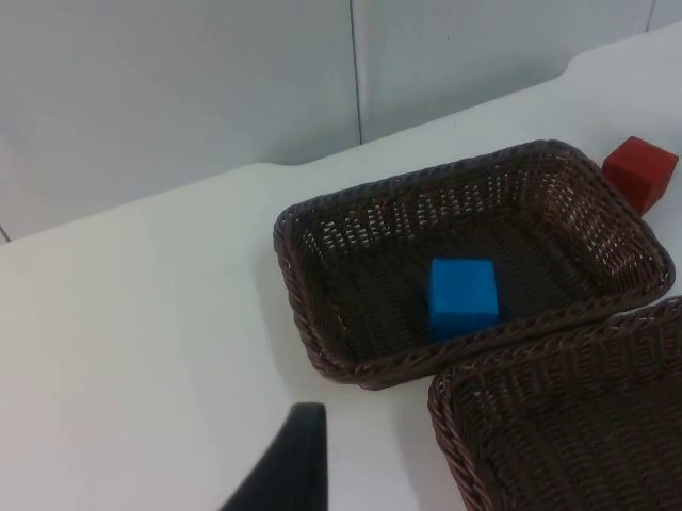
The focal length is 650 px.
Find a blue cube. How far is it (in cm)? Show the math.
Position in the image: (463, 290)
Endpoints: (428, 300), (496, 297)
Size in pixels = sqrt((496 - 428)^2 + (300 - 297)^2) = 68 px
Real size: about 5.2 cm
Distance = focal length * real size / size in pixels = 650 * 5.2 / 68 = 49.7 cm
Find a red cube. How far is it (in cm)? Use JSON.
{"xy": [640, 169], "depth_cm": 60.8}
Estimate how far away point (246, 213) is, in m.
0.680
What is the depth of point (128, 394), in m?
0.548
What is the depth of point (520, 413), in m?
0.493
